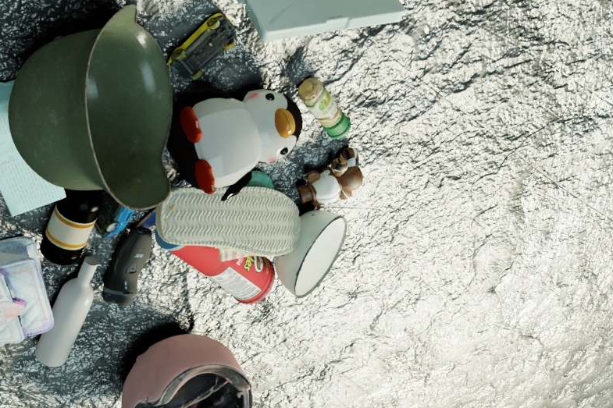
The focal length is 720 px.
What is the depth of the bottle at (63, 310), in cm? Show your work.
Endpoints: (94, 256), (44, 365)
True size ≈ 18.3 cm
Size in pixels = √((94 - 44)² + (365 - 256)²) = 120 px
Depth = focal length × true size / size in pixels = 720 × 18.3 / 120 = 109.8 cm
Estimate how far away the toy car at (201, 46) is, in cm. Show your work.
Endpoints: (177, 71), (231, 23)
True size ≈ 9.6 cm
Size in pixels = √((231 - 177)² + (71 - 23)²) = 72 px
Depth = focal length × true size / size in pixels = 720 × 9.6 / 72 = 96.0 cm
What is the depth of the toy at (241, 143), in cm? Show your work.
Endpoints: (168, 140), (297, 140)
True size ≈ 18.2 cm
Size in pixels = 297 - 168 = 129 px
Depth = focal length × true size / size in pixels = 720 × 18.2 / 129 = 101.6 cm
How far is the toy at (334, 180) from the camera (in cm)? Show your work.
Endpoints: (301, 202), (358, 164)
True size ≈ 11.2 cm
Size in pixels = √((358 - 301)² + (202 - 164)²) = 69 px
Depth = focal length × true size / size in pixels = 720 × 11.2 / 69 = 116.9 cm
